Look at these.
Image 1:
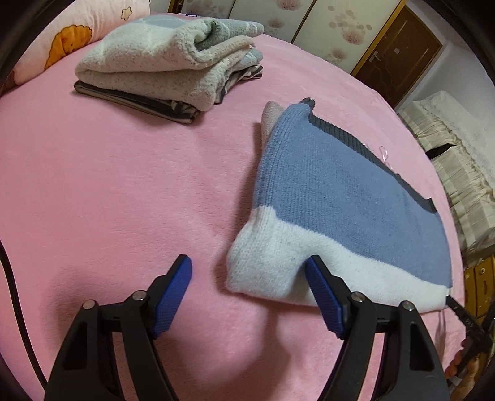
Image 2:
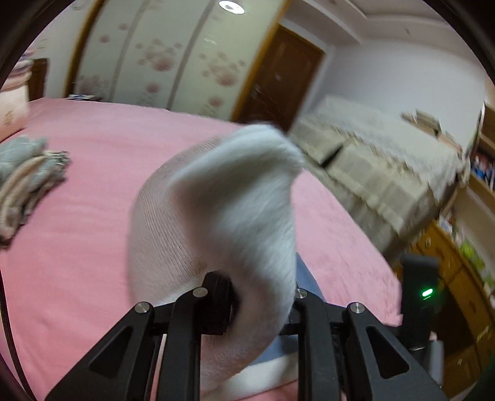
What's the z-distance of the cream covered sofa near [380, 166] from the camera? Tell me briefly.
I'd estimate 0.958 metres.
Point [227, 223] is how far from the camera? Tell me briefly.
Roughly 0.078 metres.
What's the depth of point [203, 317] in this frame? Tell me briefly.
About 0.070 metres from the camera.
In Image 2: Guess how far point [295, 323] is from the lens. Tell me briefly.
0.066 metres, roughly.
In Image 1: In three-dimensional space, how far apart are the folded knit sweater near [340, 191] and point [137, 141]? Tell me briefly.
I'd say 0.192 metres.
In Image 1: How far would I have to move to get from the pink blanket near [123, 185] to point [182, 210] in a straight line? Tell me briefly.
They're about 0.053 metres apart.
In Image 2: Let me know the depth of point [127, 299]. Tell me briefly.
I'd say 0.182 metres.
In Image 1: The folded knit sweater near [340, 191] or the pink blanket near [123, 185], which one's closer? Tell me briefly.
The pink blanket, I think.
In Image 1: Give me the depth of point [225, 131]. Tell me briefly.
Maybe 0.190 metres.
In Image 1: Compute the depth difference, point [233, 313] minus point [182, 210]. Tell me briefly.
-0.025 metres, approximately.
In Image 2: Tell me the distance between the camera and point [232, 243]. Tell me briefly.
Point [232, 243] sits about 0.076 metres away.
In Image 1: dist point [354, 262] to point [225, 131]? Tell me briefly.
Somewhere around 0.175 metres.
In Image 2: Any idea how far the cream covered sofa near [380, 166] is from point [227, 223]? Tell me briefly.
Close to 1.254 metres.
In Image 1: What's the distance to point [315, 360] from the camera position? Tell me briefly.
Approximately 0.102 metres.
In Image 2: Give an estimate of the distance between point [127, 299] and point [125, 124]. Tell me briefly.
Straight line: 0.831 metres.
